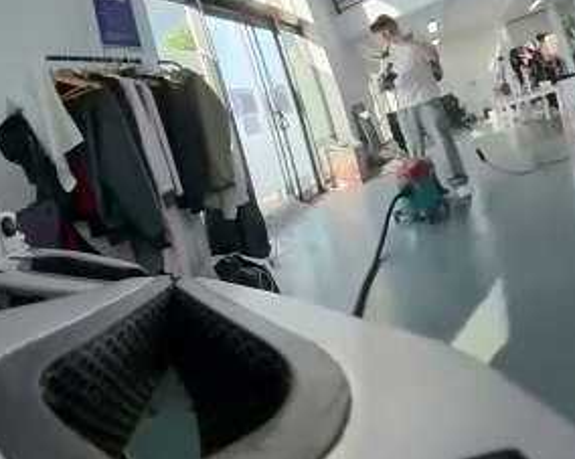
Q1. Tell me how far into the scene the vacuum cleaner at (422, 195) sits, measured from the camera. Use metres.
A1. ~2.508 m

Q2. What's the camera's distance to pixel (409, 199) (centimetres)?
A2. ~255.5 cm

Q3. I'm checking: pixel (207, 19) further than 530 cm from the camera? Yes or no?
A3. No

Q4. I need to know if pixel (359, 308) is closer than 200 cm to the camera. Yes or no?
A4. Yes

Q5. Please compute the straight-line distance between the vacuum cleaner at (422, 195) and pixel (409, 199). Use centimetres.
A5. ~9.9 cm

